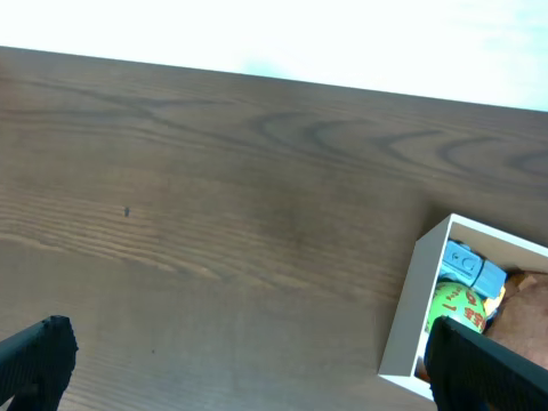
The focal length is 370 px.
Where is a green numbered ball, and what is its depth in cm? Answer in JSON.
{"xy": [458, 304], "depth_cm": 38.7}
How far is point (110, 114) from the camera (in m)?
0.611
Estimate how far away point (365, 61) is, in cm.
56.5
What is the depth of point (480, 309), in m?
0.391
